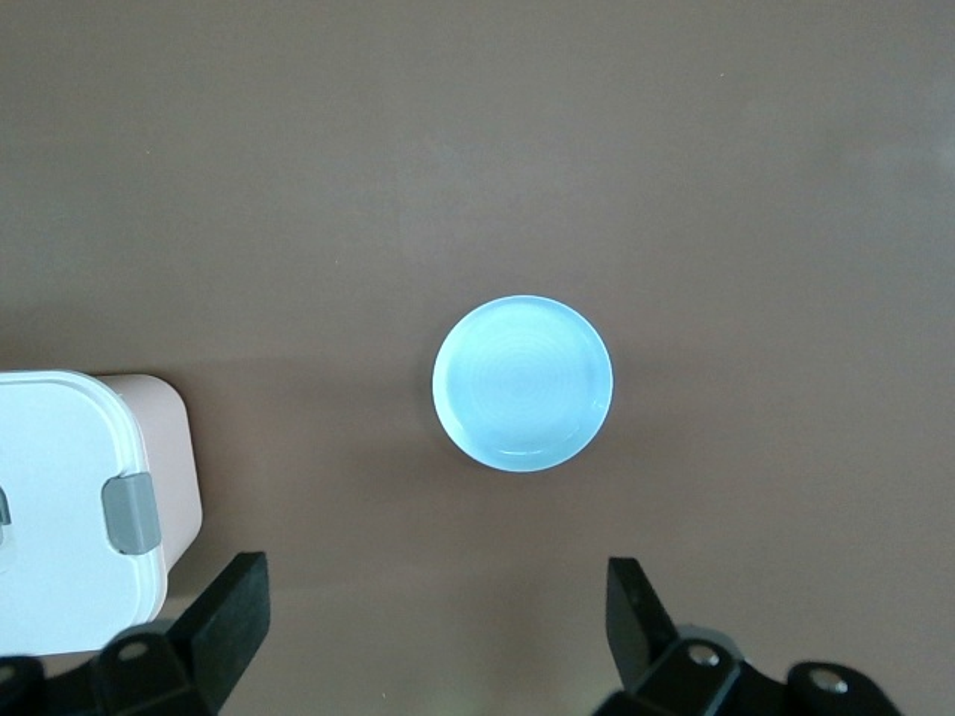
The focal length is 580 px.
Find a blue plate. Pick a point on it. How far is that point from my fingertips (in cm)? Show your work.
Where the fingertips would meet: at (443, 570), depth ≈ 16.4 cm
Blue plate: at (523, 382), depth ≈ 60.5 cm
Forward = object depth − fingertip depth = 60.5 − 16.4 = 44.1 cm
Right of the fingertips ≈ 5.4 cm
Down from the fingertips ≈ -3.6 cm
Straight-line distance = √(forward² + right² + down²) = √(44.1² + 5.4² + (-3.6)²) = 44.6 cm
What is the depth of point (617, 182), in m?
0.585
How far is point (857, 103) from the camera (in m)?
0.578
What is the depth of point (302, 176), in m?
0.579
